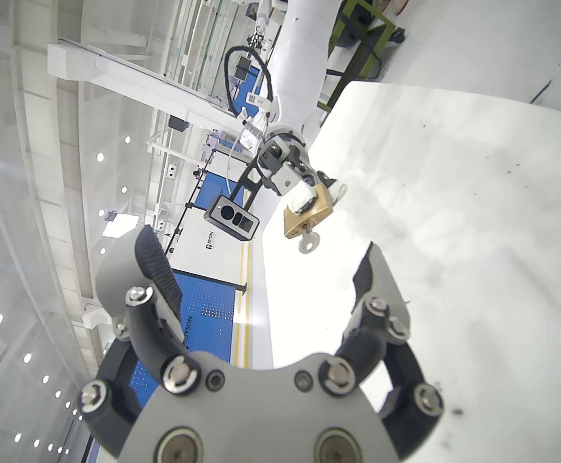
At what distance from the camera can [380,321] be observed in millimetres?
78

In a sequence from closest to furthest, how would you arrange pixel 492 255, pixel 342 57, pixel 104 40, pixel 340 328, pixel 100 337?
pixel 492 255 → pixel 340 328 → pixel 342 57 → pixel 104 40 → pixel 100 337

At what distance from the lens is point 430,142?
286 millimetres

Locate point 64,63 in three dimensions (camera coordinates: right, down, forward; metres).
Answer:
(-2.428, -2.055, 2.228)

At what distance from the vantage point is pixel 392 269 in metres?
0.282

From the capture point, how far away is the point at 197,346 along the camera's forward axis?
203.1cm

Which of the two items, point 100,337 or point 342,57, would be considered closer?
point 342,57

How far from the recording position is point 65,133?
2995mm

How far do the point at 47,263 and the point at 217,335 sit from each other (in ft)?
13.242

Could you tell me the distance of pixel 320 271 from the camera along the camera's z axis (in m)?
0.432

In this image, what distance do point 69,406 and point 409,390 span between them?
24.647 ft

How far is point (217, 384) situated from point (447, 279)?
10.26 inches

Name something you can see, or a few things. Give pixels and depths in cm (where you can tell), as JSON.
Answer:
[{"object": "silver key", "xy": [309, 243]}, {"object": "brass padlock", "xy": [307, 214], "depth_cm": 16.5}]

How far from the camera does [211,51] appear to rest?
13.675ft

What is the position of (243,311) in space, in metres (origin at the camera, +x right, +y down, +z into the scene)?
(-0.262, 0.949, 2.538)

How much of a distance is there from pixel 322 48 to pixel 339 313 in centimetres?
41.6

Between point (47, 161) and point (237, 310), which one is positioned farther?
point (47, 161)

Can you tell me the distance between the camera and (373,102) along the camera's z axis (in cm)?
44.0
